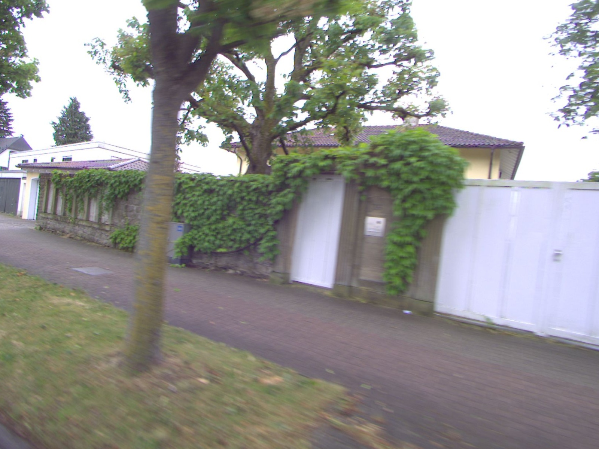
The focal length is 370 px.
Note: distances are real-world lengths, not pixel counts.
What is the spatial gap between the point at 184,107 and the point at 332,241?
15.6ft

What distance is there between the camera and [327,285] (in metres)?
7.29

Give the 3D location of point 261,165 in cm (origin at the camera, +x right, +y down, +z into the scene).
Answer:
(-111, -164, 1080)

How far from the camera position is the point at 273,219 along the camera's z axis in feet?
24.9

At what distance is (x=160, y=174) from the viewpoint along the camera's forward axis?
9.70ft

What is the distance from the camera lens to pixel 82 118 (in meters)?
56.8

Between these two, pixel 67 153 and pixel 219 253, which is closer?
pixel 219 253

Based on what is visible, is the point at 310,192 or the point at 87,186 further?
the point at 87,186

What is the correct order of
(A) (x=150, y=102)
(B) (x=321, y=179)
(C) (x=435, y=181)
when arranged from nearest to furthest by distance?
(A) (x=150, y=102) → (C) (x=435, y=181) → (B) (x=321, y=179)

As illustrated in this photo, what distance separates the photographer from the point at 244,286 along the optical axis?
268 inches

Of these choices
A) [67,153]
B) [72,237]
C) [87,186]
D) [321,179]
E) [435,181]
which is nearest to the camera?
[435,181]

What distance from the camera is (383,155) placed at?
662cm

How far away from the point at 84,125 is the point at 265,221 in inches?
2408

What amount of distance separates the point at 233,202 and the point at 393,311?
4.28 m

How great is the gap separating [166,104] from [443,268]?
509cm

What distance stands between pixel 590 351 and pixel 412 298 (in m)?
2.36

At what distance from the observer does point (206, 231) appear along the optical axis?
8.66 meters

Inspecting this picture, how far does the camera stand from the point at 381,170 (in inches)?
255

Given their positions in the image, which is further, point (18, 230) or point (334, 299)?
point (18, 230)

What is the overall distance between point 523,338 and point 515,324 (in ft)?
1.21

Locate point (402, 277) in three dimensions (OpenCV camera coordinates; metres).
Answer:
(1.74, 0.86, 6.28)

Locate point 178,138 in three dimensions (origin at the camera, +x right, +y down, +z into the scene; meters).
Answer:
(-1.00, -0.68, 3.03)

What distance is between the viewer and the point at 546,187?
5.66 m
